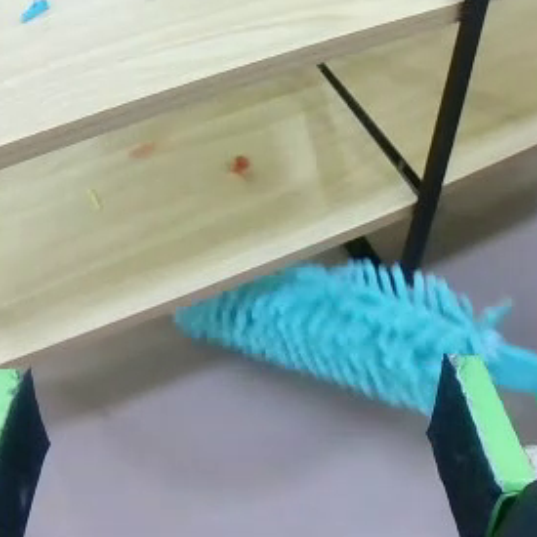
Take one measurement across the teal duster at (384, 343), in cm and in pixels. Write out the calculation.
Physical size ≈ 8.8 cm
Opposite edges: (367, 395), (405, 280)
Apparent size = √((405 − 367)² + (395 − 280)²) = 121 px
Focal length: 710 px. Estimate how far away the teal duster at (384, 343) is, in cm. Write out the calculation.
Depth = focal length × physical size / apparent size = 710 × 8.8 / 121 = 51.6 cm
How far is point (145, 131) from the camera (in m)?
0.56
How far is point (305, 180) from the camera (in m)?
0.52
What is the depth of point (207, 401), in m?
0.58
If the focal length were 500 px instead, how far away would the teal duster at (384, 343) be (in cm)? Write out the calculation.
Depth = focal length × physical size / apparent size = 500 × 8.8 / 121 = 36.4 cm
